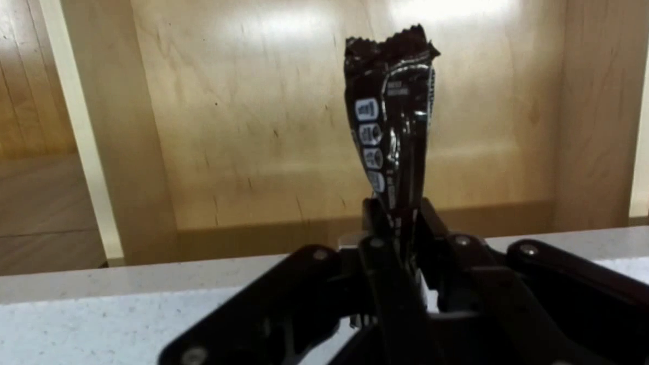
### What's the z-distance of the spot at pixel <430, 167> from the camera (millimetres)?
I'd say 349 millimetres.

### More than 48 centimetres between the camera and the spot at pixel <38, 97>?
Yes.

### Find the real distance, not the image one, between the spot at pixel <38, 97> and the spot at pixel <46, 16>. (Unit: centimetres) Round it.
roughly 100 centimetres

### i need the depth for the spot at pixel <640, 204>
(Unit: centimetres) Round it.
Roughly 26 centimetres from the viewpoint.

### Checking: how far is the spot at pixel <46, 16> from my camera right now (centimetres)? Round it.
Estimated at 24 centimetres.

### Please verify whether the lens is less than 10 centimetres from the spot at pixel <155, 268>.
No.

